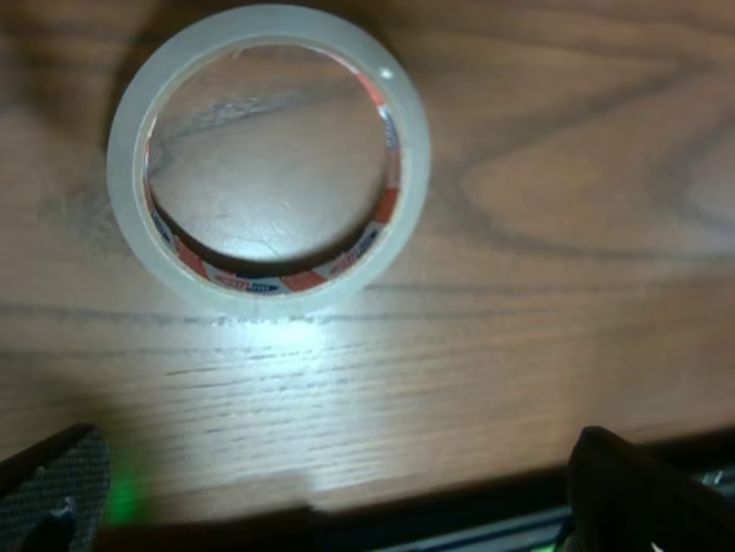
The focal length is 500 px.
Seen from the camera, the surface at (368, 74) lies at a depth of 14.4 cm.
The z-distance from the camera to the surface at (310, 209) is 16.4 cm.
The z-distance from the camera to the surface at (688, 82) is 18.3 cm.
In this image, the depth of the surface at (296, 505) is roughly 23.2 cm.
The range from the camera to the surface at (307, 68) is 14.3 cm.
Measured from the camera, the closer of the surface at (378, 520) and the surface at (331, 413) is the surface at (331, 413).
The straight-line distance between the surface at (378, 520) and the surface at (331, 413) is 7.9 cm.
